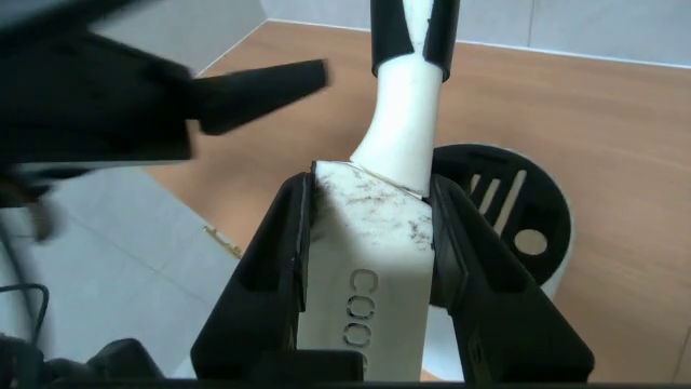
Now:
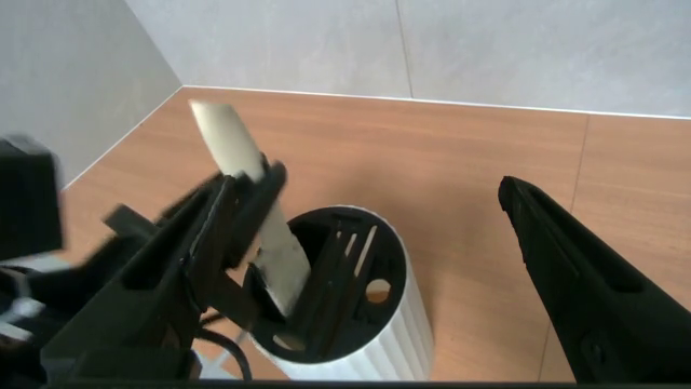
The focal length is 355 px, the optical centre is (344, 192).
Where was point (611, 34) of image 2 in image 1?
out of view
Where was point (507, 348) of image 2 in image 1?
[629, 332]
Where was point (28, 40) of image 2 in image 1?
out of view
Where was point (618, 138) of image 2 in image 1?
out of view
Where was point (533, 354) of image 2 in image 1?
[664, 345]
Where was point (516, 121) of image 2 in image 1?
[662, 81]
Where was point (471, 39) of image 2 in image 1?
out of view
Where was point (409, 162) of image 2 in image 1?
[517, 118]
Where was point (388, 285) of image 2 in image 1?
[544, 238]
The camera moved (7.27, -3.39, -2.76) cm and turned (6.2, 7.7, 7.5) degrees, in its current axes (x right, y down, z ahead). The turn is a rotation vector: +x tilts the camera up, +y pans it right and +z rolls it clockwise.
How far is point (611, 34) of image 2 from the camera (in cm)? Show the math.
In image 1: out of view, so can't triangulate
Depth by eye ≈ 50.8 cm
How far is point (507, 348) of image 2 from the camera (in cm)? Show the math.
In image 1: (629, 332)
Lens distortion: small
Corrected for the turn = (629, 332) rotated by (-6.2, -7.7, -7.5) degrees = (584, 328)
Parallax in x = 584 − 507 = 77 px
Pixels from centre = 584 − 344 = 240 px
Depth = (focal length × move right − pixels from centre × move ahead) / parallax = (355 × 7.27 − 240 × (-2.76)) / 77 = (2580.85 − (-662.4)) / 77 = 3243.25 / 77 = 42.1 cm
